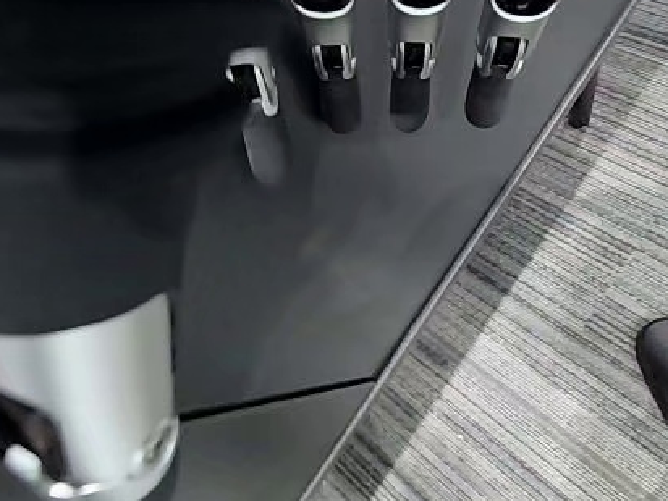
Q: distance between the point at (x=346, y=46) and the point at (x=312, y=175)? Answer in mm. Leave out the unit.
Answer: 57
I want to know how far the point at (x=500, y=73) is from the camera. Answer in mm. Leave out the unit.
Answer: 149
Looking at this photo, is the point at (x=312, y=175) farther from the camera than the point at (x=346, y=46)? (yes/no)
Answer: yes
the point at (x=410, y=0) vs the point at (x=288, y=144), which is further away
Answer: point at (x=288, y=144)
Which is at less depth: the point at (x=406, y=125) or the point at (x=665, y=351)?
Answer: point at (x=406, y=125)
